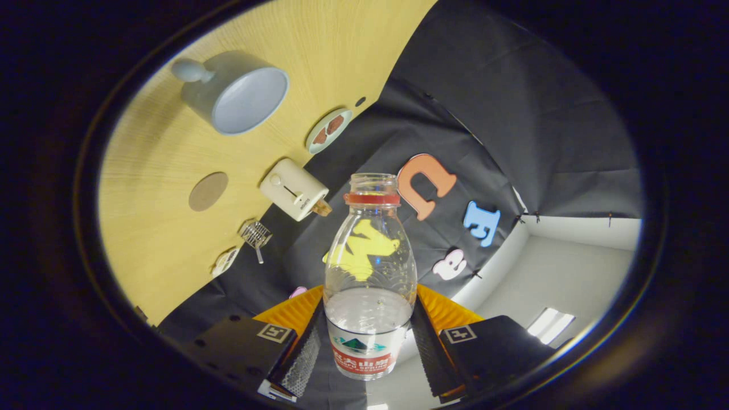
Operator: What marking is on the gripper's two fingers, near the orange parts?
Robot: Black and white square tags
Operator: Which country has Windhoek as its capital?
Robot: Namibia
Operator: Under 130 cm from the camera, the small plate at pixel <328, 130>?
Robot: Yes
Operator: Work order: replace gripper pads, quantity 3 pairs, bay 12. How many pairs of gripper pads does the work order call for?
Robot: The work order calls for 3 pairs of gripper pads.
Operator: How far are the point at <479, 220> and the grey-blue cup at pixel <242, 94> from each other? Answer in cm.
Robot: 124.9 cm
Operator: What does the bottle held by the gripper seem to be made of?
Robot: Clear plastic
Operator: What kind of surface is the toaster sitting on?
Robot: A light wood-look tabletop
